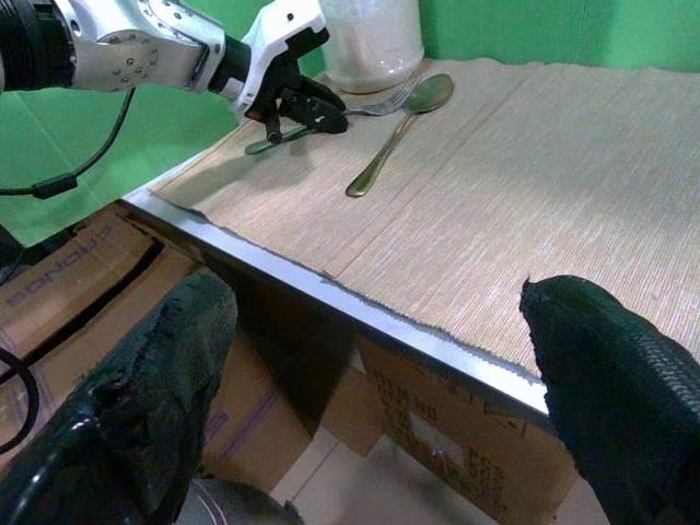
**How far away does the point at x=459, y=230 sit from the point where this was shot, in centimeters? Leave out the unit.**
30.3

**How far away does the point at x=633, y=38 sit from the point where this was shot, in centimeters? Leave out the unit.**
37.5

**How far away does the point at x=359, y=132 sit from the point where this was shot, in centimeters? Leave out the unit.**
43.0

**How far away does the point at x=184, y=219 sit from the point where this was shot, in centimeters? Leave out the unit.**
40.4

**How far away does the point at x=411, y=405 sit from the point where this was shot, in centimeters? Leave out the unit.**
65.7

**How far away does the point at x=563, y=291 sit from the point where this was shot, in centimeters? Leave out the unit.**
8.8

